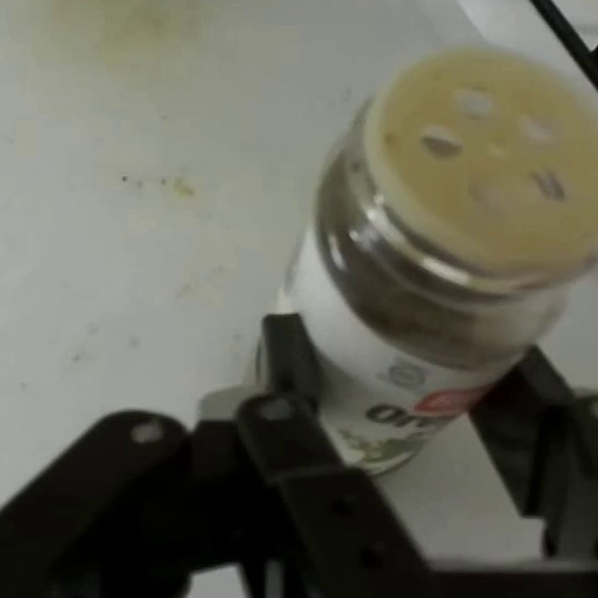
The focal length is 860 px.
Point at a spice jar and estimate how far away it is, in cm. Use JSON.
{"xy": [471, 193], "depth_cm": 11.7}
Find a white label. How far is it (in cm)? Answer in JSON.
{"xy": [392, 395], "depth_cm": 14.1}
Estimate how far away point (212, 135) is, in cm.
24.9
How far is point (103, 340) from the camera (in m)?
0.212
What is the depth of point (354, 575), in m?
0.086
